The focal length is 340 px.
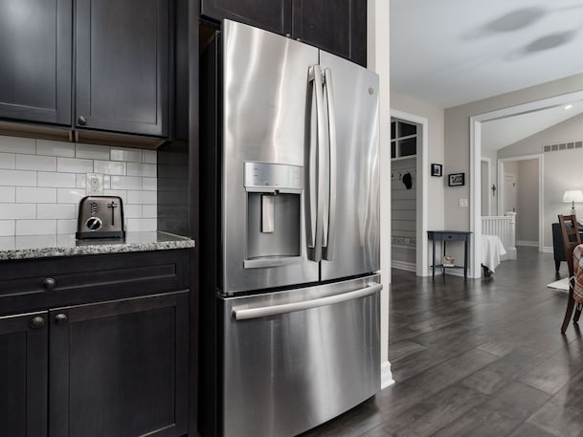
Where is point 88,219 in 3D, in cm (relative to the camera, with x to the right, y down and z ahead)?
(-96, 0, 160)

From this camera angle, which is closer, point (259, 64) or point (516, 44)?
point (259, 64)

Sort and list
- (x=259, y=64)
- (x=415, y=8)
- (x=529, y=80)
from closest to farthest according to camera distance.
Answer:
(x=259, y=64) → (x=415, y=8) → (x=529, y=80)

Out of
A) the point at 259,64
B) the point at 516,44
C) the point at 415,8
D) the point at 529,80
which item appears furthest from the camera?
the point at 529,80

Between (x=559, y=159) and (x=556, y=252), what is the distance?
3847mm

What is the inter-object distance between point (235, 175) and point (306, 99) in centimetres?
48

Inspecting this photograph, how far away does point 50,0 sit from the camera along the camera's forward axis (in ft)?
4.42

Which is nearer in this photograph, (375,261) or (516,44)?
(375,261)

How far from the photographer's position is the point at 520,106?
499cm

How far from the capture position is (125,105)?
4.98 feet

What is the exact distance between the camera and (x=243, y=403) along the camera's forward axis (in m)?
1.37

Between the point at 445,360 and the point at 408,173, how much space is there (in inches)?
160

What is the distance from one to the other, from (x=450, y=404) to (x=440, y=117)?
5143mm

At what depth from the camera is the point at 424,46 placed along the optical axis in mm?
3725

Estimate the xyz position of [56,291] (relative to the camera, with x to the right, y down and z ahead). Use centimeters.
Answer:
(-81, 25, 117)

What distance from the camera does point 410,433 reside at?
1.59 metres

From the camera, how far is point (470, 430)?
5.26ft

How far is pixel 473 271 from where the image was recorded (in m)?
5.30

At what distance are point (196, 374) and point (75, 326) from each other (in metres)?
0.52

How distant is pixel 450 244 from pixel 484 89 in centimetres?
243

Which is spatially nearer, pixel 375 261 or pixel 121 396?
pixel 121 396

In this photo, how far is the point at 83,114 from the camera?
1433mm

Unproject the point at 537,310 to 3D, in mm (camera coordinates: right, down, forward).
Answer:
(2569, 960, 3543)
